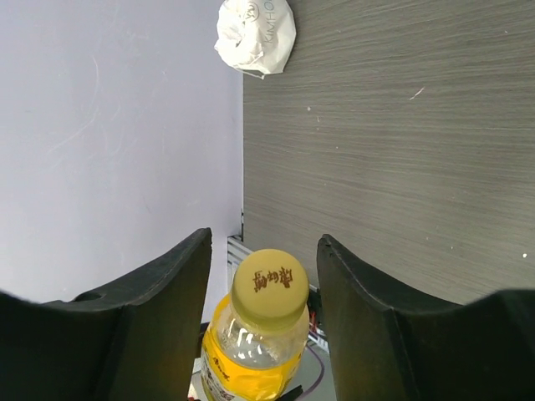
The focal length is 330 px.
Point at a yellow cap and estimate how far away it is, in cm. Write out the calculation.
Location: (270, 284)
Edges: (260, 330), (279, 250)
Span in the image = √((279 − 260)² + (330 − 250)²) = 82 px
Actual span ≈ 3.6 cm
Depth = focal length × actual span ÷ span in the image = 330 × 3.6 ÷ 82 = 14.5 cm
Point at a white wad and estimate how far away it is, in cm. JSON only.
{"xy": [255, 28], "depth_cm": 55.5}
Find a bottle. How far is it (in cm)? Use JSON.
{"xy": [257, 332], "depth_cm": 14.8}
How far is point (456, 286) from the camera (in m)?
0.44
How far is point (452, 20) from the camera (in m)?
0.40
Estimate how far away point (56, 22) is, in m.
0.58
